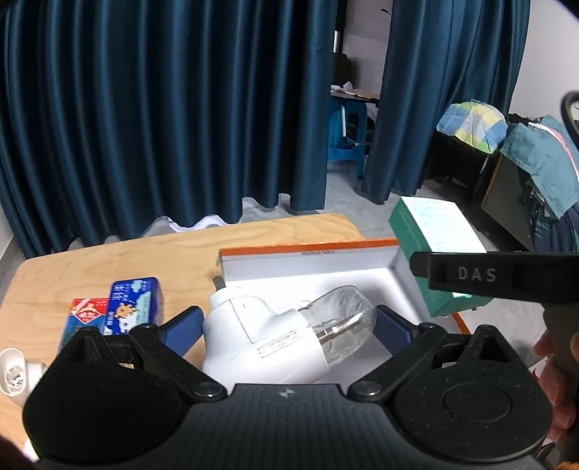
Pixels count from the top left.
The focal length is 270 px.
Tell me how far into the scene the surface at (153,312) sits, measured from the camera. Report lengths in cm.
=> 22.4 cm.
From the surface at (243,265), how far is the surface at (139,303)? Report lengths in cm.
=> 11.7 cm.
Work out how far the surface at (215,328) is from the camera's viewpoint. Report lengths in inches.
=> 4.8 in.
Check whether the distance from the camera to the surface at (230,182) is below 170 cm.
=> Yes.
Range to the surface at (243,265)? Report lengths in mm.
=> 288 mm.
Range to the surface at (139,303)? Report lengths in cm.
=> 22.8 cm.
